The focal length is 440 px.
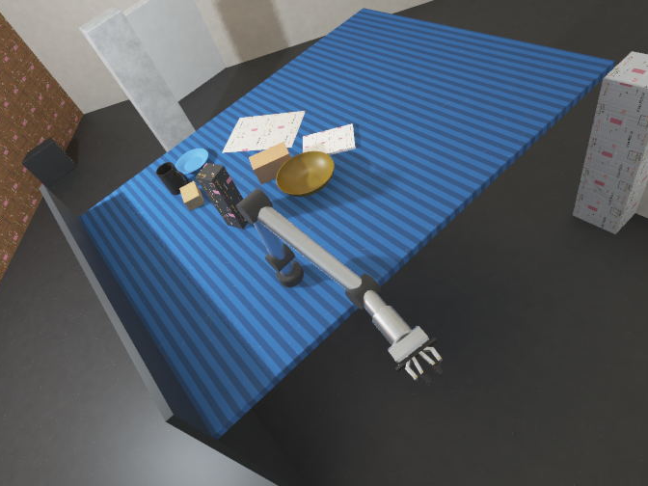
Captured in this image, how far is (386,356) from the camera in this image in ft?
6.479

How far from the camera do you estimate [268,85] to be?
6.311 feet

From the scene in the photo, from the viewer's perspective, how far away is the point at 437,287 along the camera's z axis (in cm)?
211.4

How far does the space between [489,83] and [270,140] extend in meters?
0.787

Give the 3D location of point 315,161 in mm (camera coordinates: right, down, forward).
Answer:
(-29, -274, 1485)

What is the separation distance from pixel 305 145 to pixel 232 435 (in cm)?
97.0

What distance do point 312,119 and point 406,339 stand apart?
41.24 inches

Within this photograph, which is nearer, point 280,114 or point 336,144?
point 336,144

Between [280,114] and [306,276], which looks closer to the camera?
[306,276]

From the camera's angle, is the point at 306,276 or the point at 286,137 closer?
the point at 306,276

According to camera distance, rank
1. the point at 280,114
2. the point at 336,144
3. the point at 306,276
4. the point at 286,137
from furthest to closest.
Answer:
the point at 280,114, the point at 286,137, the point at 336,144, the point at 306,276

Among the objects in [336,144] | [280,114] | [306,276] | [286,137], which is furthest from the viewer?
[280,114]

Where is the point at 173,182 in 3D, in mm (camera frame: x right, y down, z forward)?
(-548, -219, 1582)

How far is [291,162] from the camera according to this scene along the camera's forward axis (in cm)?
148.9

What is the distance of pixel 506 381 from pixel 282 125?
1.333 metres

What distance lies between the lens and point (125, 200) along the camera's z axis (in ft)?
5.572

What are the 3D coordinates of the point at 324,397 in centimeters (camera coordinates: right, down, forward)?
(0.0, 67.3, 193.4)

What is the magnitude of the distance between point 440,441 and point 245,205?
128.4cm

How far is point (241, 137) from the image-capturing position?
1737 millimetres

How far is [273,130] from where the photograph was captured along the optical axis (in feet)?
5.590

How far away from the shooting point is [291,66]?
196.9cm

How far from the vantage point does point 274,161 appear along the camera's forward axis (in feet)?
4.841

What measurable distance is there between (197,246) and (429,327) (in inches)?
43.95
